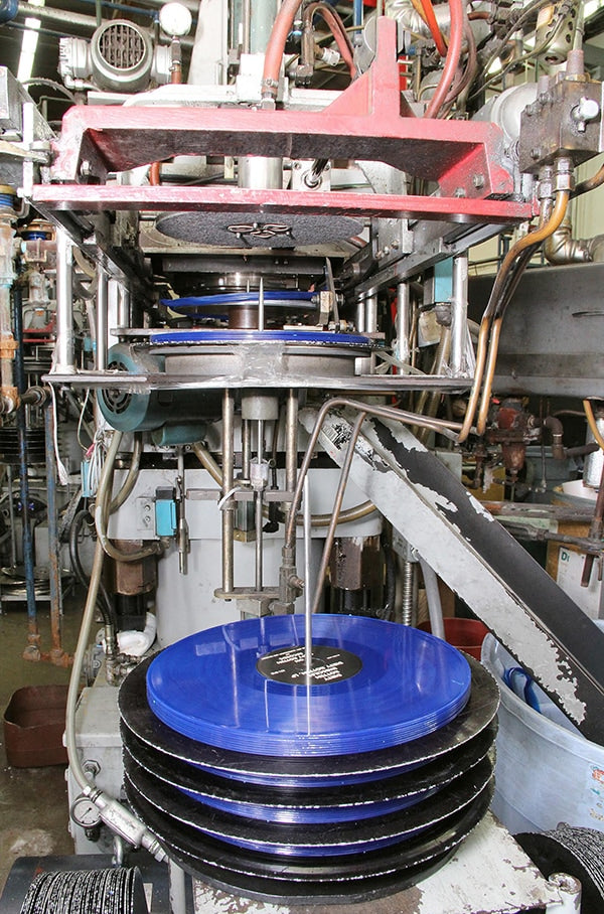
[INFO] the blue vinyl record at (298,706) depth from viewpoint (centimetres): 83.0
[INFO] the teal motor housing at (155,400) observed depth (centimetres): 127.6
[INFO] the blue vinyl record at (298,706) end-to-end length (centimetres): 30.6
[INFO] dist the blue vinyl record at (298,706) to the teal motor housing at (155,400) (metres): 0.579
